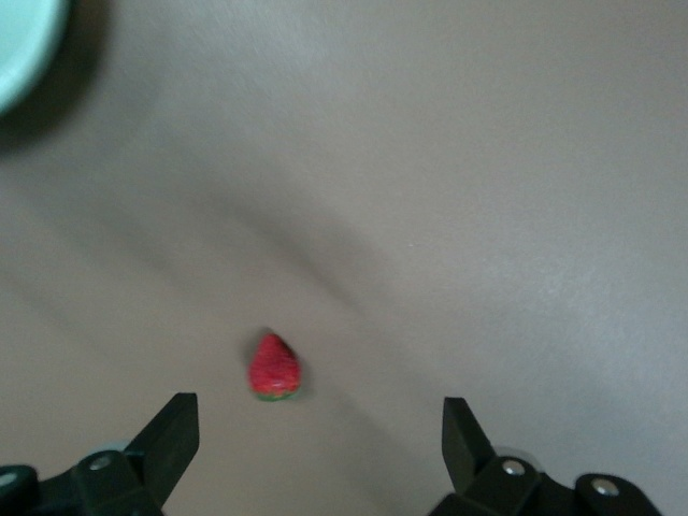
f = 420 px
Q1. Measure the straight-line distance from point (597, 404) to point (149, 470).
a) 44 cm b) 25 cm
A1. b)

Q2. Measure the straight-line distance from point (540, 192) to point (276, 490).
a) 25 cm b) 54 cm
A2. a)

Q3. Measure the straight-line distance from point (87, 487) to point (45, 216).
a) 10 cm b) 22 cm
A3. b)

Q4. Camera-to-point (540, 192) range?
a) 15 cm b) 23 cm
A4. b)

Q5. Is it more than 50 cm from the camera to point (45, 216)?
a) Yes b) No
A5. b)

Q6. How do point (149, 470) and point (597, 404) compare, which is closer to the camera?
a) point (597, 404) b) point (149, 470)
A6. b)

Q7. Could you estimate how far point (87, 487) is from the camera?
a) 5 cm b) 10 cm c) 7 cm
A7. b)

